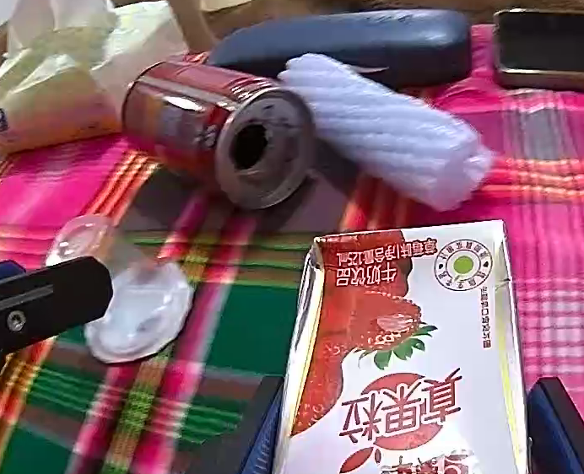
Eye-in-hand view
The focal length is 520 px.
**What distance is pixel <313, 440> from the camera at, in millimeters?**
97 mm

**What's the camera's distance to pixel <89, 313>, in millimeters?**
142 mm

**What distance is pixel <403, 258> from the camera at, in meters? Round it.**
0.12 m

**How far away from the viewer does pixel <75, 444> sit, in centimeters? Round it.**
16 cm

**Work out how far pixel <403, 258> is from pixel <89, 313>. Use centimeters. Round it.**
9 cm

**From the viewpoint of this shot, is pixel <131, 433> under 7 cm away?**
no

